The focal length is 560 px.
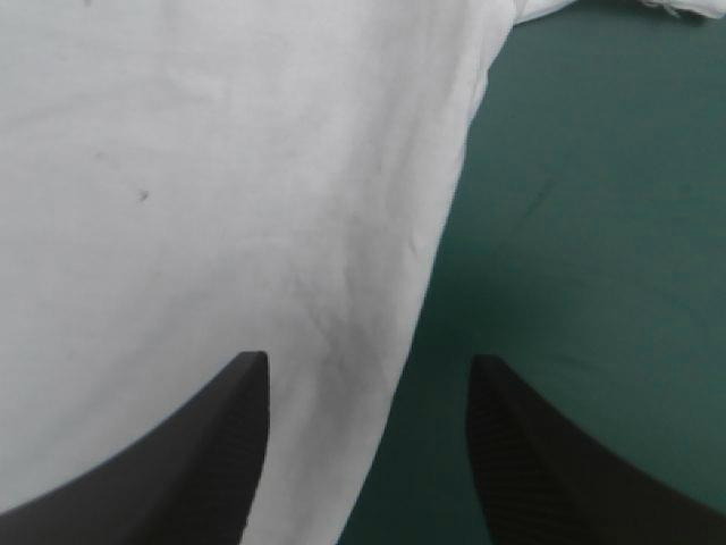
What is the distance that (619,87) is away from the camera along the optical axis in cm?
15.4

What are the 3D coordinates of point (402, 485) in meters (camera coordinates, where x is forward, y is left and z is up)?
(0.168, -0.012, -0.071)

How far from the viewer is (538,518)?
8.0cm

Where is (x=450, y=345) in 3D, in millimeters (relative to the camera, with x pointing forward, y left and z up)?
(164, -26, -29)

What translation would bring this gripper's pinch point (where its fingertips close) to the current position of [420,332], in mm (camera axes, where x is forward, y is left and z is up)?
(41, -16, 7)

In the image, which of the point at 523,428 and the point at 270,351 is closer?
the point at 523,428

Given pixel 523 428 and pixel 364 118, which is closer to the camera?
pixel 523 428

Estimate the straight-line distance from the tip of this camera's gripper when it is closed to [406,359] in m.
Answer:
0.04

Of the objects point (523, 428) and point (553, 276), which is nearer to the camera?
point (523, 428)

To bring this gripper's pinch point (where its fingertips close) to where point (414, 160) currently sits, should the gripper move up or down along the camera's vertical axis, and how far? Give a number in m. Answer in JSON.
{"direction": "up", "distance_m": 0.056}

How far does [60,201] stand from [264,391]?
3.59 inches

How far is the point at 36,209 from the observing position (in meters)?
0.16

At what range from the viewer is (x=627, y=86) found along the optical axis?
0.15 metres

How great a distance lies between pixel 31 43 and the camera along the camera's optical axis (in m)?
0.16

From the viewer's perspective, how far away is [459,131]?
6.12 inches

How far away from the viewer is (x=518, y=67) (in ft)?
0.51

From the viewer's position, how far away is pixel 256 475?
11.3 centimetres

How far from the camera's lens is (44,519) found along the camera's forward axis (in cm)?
6.2

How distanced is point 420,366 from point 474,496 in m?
0.04

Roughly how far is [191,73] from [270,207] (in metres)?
0.04

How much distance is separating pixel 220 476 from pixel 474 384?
52 mm

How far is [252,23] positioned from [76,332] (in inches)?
4.02

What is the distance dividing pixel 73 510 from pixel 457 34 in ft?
0.45

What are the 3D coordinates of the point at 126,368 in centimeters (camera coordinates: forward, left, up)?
(16.6, 6.9, -3.6)

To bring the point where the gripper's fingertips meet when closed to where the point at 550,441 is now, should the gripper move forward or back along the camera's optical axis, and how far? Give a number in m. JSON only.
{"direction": "back", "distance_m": 0.038}
